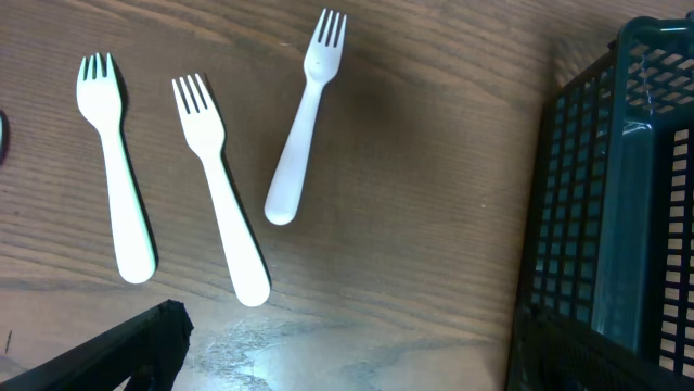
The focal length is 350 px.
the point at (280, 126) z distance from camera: 0.256m
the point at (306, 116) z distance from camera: 0.256m
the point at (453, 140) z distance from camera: 0.273m
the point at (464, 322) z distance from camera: 0.258m
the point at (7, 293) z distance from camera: 0.221m
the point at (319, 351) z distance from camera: 0.242m
